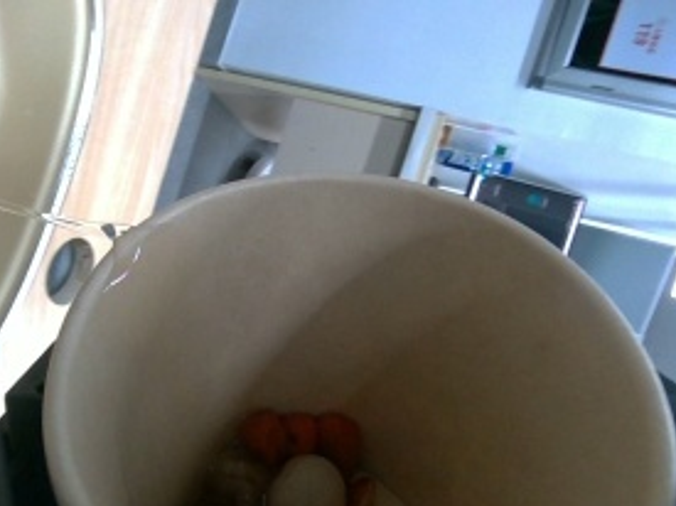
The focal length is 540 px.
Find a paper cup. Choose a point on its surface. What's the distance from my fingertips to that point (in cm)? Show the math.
Where the fingertips would meet: at (316, 325), depth ~ 11.2 cm
Paper cup: at (369, 369), depth ~ 12.2 cm
Forward = object depth - fingertip depth = 12.2 - 11.2 = 1.0 cm
Right of the fingertips ~ 1.3 cm
Down from the fingertips ~ 1.1 cm
Straight-line distance = sqrt(forward**2 + right**2 + down**2) = sqrt(1.0**2 + 1.3**2 + 1.1**2) = 2.0 cm
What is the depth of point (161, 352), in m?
0.090
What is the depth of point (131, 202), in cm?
41.8
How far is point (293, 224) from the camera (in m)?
0.096
